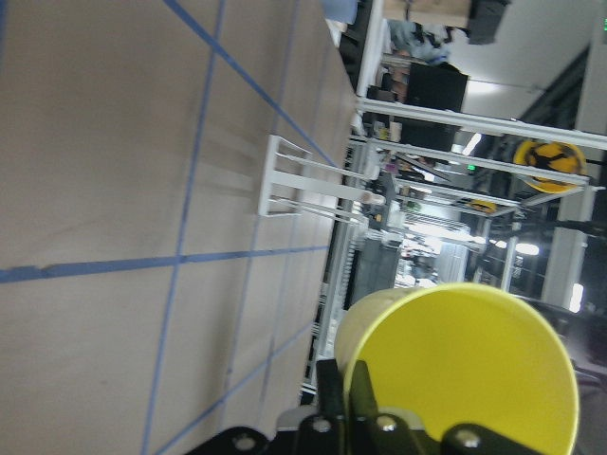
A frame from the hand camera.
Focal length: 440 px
distance camera the spot at 338,138
I need it in cm. Roughly is fine.
=> 122 cm
Depth estimate for the spot at 251,98, please. I need it in cm. Roughly is fine.
=> 60 cm
What is the depth separation between the spot at 472,387 and the spot at 242,230, the farther of the two? I need it in cm. Roughly is fine.
=> 47 cm
Estimate the camera's range to the spot at 368,328. I need it in cm. Roughly is fine.
=> 15 cm
How far does the spot at 3,156 lie from the point of view of this shot? I need it in cm. Roughly is fine.
=> 26 cm
